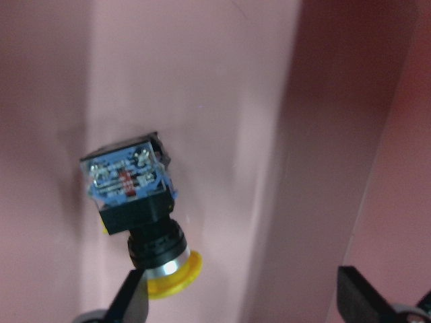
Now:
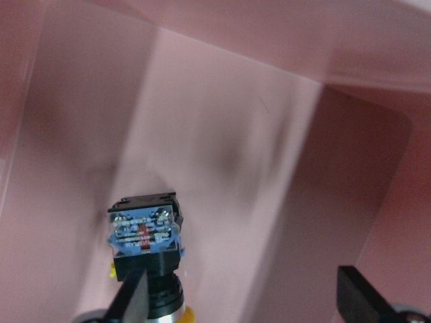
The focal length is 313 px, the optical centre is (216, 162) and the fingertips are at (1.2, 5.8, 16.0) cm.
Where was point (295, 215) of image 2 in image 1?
[295, 139]
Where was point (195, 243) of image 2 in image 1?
[189, 184]
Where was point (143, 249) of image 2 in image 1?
[128, 197]
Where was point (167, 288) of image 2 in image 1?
[165, 234]
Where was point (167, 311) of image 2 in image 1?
[169, 257]
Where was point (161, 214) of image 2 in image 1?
[141, 155]
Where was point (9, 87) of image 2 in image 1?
out of view
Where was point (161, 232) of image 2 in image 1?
[144, 174]
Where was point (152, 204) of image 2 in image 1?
[128, 144]
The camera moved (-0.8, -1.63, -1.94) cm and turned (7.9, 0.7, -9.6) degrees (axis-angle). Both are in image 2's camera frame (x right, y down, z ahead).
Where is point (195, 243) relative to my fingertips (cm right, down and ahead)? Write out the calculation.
Same point in image 1: (189, 184)
Lens distortion: small
Without the rotation = (189, 184) rotated by (-7.9, -0.7, 9.6) degrees = (178, 223)
Parallax in y = 223 - 243 = -20 px
Pixels from centre = 223 - 162 = 61 px
Depth = (focal length · move down - pixels from centre · move ahead) / parallax = (313 · (-1.63) - 61 · (-1.94)) / (-20) = (-510.19 - (-118.34)) / (-20) = -391.85 / (-20) = 19.6 cm
Right of the camera = (x - centre x) · depth / focal length = (195 - 216) · 19.6 / 313 = -1.3 cm
Down from the camera = (y - centre y) · depth / focal length = (243 - 162) · 19.6 / 313 = 5.1 cm
From the fingertips = (right, down, depth) - fingertips = (-1.3, 5.1, 19.6) - (1.2, 5.8, 16.0) = (-2.5, -0.7, 3.6) cm
Is that point where the fingertips would close? no
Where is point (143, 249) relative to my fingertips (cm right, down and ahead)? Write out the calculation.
Same point in image 1: (128, 197)
Lens distortion: small
Without the rotation = (128, 197) rotated by (-7.9, -0.7, 9.6) degrees = (113, 226)
Parallax in x = 113 - 143 = -30 px
Pixels from centre = 113 - 216 = -103 px
Depth = (focal length · move right - pixels from centre · move ahead) / parallax = (313 · (-0.8) - (-103) · (-1.94)) / (-30) = (-250.4 - 199.82) / (-30) = -450.22 / (-30) = 15.0 cm
Right of the camera = (x - centre x) · depth / focal length = (143 - 216) · 15.0 / 313 = -3.5 cm
Down from the camera = (y - centre y) · depth / focal length = (249 - 162) · 15.0 / 313 = 4.2 cm
From the fingertips = (right, down, depth) - fingertips = (-3.5, 4.2, 15.0) - (1.2, 5.8, 16.0) = (-4.7, -1.6, -1.0) cm
Is that point where the fingertips would close? maybe
